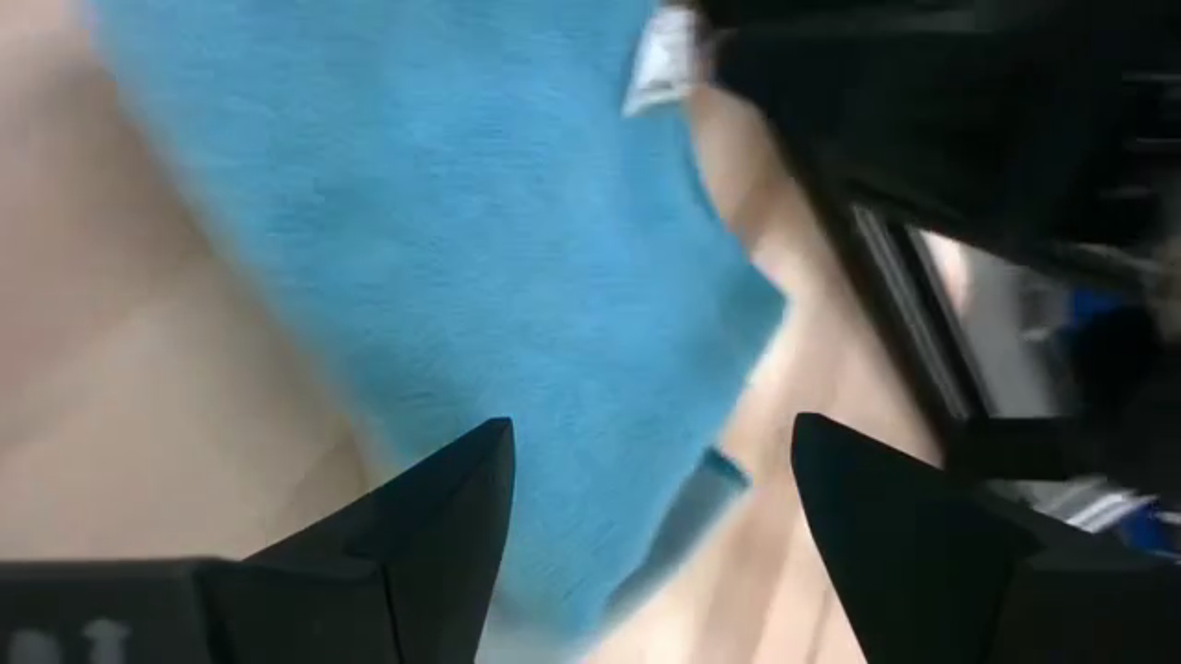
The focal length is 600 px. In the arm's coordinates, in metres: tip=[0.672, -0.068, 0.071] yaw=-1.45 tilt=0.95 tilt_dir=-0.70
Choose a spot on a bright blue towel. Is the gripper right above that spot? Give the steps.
Bright blue towel: at (473, 233)
Where the gripper would land: (528, 450)
Error right in the image ≈ -0.016 m
Error up in the image ≈ 0.047 m
Image right, in the arm's axes = (cos(yaw), sin(yaw)) = (cos(-1.45), sin(-1.45)) = (0.121, -0.993)
Image up, in the arm's axes = (-sin(yaw), cos(yaw)) = (0.993, 0.121)
Move = error right × image right + error up × image up = -0.016 × (0.121, -0.993) + 0.047 × (0.993, 0.121) = (0.045, 0.022) m
Goal = tip + move = (0.672, -0.068) + (0.045, 0.022) = (0.717, -0.046) m
Length of the move = √(0.045² + 0.022²) = 0.050 m
Lined up (within 0.02 m)? 0.050 ≥ 0.02, so no
